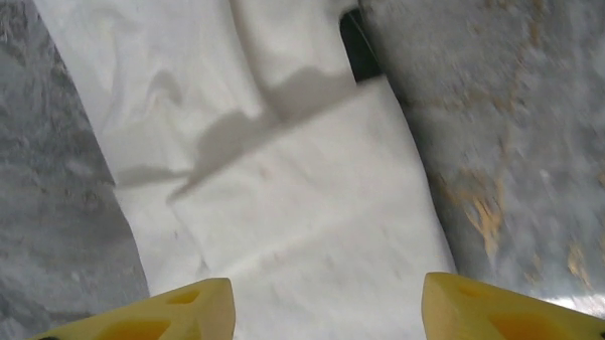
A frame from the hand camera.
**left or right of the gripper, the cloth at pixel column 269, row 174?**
left

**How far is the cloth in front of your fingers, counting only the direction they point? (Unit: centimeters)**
8.3

